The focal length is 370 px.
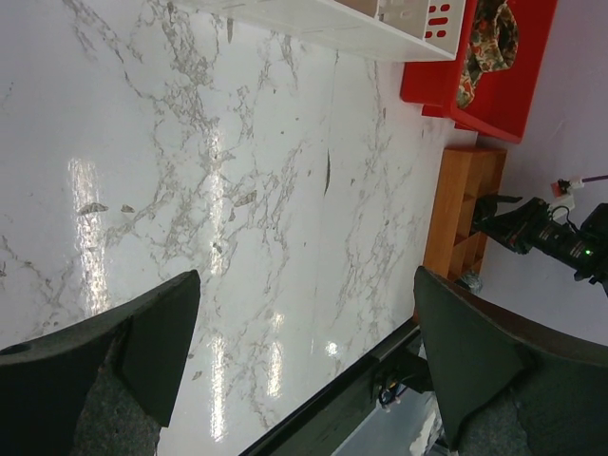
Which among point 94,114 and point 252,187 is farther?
point 252,187

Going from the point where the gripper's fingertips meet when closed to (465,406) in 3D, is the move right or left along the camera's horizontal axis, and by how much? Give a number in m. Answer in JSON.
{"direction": "right", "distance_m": 0.044}

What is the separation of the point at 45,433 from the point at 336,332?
48.0 cm

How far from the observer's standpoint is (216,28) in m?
0.267

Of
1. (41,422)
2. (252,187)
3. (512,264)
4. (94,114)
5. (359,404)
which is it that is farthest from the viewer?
(512,264)

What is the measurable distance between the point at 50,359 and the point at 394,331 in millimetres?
695

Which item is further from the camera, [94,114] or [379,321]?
[379,321]

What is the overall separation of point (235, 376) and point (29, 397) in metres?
0.348

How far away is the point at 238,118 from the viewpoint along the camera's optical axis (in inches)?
11.93

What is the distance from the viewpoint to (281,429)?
18.80 inches

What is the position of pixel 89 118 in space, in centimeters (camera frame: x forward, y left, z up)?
(22.0, 13.1, 6.6)

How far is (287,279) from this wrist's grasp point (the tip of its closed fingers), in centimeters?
26.1

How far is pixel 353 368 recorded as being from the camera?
0.605m

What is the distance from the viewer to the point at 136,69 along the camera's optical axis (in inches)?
9.17

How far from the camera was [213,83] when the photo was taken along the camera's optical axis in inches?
10.91

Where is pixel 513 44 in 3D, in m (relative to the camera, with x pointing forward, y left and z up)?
(0.597, -0.331, 0.300)

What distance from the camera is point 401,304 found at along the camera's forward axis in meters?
0.691

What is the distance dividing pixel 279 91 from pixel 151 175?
0.455 feet

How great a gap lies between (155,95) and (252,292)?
20.0 centimetres

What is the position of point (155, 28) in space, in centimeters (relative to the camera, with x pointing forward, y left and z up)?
(23.5, 9.8, 12.9)

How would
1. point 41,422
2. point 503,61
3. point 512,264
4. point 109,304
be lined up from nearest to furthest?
point 41,422
point 109,304
point 503,61
point 512,264

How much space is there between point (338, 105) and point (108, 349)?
0.363m

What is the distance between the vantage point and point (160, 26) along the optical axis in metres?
0.237

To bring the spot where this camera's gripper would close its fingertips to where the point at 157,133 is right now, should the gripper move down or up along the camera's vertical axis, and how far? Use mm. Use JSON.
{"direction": "up", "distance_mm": 84}

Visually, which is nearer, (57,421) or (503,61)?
(57,421)

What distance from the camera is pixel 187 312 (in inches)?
5.23

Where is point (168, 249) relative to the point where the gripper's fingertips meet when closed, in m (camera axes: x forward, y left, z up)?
(0.135, 0.106, 0.003)
